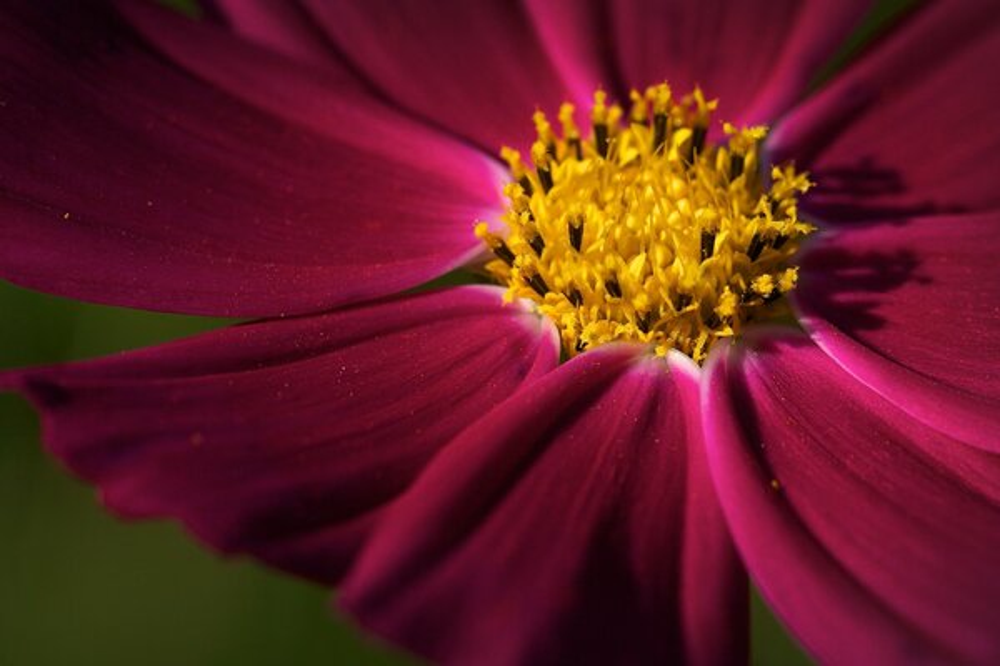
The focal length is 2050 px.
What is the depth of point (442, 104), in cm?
9.8
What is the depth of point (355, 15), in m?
0.099
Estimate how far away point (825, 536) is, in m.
0.080
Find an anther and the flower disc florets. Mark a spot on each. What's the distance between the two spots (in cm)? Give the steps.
Anther: at (600, 124), depth ≈ 9.5 cm
Flower disc florets: at (649, 225), depth ≈ 9.0 cm
Difference in the image plane ≈ 0.5 cm
Depth difference = 9.5 - 9.0 = 0.5 cm
Distance = √(difference in the image plane² + depth difference²) = √(0.5² + 0.5²) = 0.7 cm
